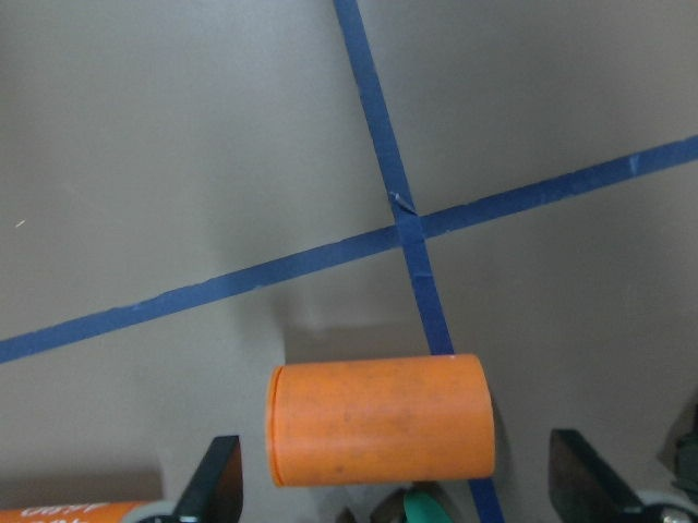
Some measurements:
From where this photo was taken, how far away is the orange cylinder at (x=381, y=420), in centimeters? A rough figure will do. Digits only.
18
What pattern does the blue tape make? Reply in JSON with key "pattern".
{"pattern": "cross"}
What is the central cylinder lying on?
It is lying on the grey surface, partly over a strip of tape.
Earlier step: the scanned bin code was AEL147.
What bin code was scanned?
The scanned bin code was AEL147.
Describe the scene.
A gripper's two dark fingertips reach in from the bottom of a view of a grey surface, with an orange cylinder lying near them. Two strips of blue tape cross on the surface. Parts of other objects show along the bottom and right edges, including an orange item with lettering at the lower left.
